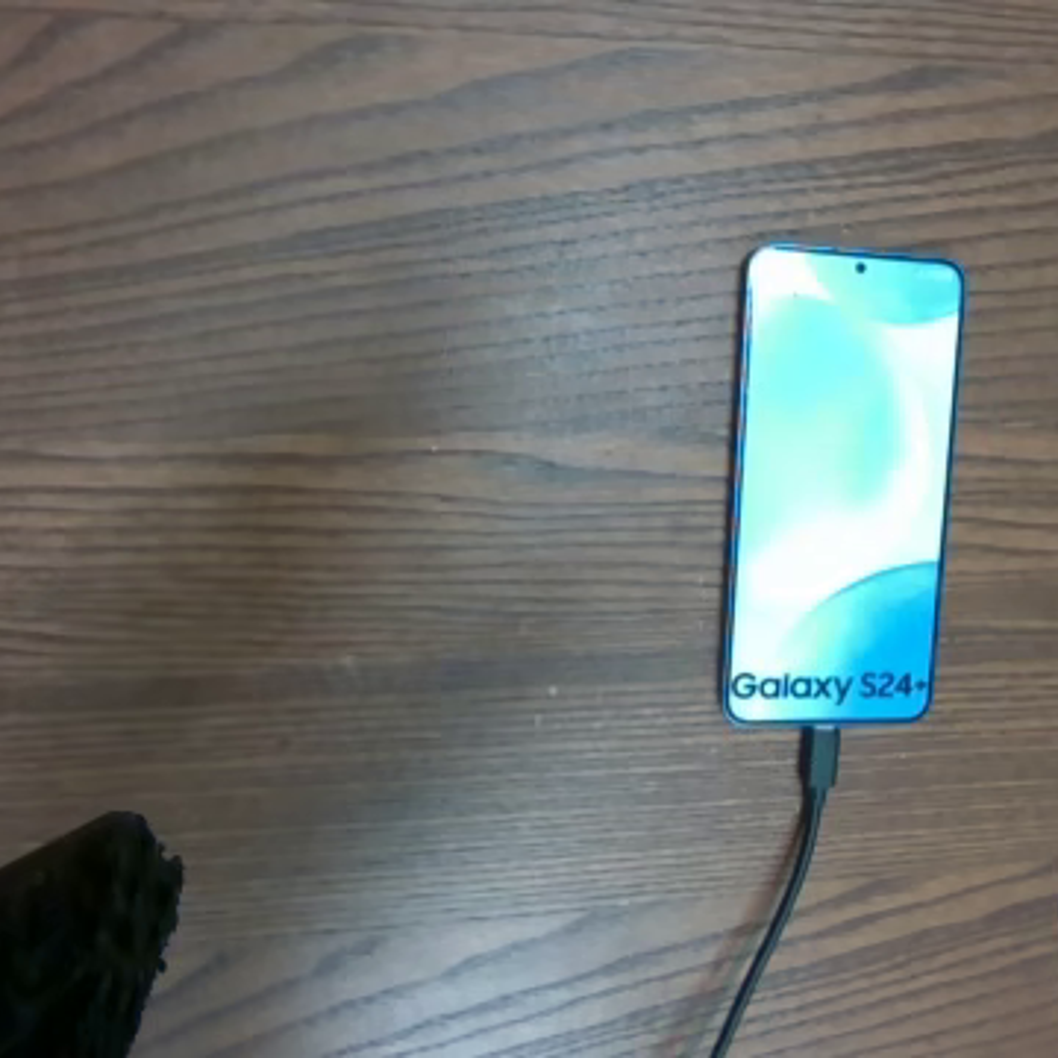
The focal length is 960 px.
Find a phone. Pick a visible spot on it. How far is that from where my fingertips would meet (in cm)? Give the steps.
Where the fingertips would meet: at (621, 869), depth ≈ 9.5 cm
Phone: at (853, 310), depth ≈ 31.1 cm
Forward = object depth − fingertip depth = 31.1 − 9.5 = 21.6 cm
Right of the fingertips ≈ 7.3 cm
Down from the fingertips ≈ -10.6 cm
Distance = √(forward² + right² + down²) = √(21.6² + 7.3² + (-10.6)²) = 25.1 cm
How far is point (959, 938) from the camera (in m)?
0.357
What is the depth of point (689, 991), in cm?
33.9
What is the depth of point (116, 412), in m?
0.281
